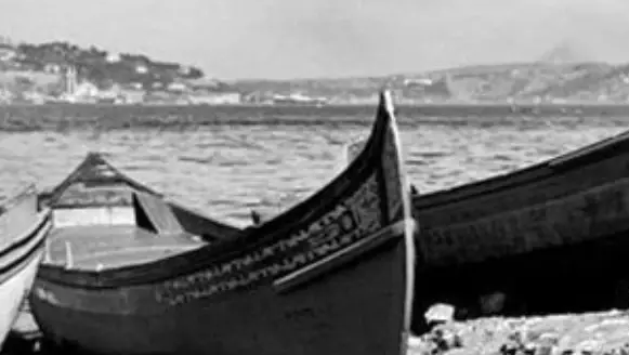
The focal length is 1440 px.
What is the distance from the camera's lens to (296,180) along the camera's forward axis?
2201 inches

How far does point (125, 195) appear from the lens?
70.8 feet

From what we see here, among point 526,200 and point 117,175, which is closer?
point 526,200

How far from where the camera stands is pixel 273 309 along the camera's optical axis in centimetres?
1093

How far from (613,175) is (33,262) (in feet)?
18.6

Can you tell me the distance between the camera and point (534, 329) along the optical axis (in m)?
13.5

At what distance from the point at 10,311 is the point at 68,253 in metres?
5.01

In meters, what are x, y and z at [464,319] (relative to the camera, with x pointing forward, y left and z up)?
(15.41, -1.62, -1.53)

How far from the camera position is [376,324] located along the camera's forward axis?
10274 mm

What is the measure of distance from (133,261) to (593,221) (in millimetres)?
5678

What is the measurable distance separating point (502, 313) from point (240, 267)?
5026 mm

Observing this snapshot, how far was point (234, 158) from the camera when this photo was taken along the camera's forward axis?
2863 inches

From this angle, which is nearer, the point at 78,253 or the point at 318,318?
the point at 318,318

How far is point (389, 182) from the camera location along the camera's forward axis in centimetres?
995

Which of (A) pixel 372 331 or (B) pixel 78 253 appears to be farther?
(B) pixel 78 253

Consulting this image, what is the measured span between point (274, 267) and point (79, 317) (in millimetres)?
4077

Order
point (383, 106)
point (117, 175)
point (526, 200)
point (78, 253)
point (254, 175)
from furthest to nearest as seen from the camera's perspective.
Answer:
point (254, 175) → point (117, 175) → point (78, 253) → point (526, 200) → point (383, 106)

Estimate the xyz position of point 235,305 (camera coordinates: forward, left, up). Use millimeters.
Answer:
(11232, 613, -998)

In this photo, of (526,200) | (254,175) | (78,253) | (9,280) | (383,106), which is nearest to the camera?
(383,106)

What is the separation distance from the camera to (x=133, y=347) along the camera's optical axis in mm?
13199

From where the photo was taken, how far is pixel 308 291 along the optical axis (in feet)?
34.9

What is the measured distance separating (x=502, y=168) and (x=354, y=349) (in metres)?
48.0

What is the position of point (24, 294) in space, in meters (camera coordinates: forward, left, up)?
(12.76, 2.54, -1.03)
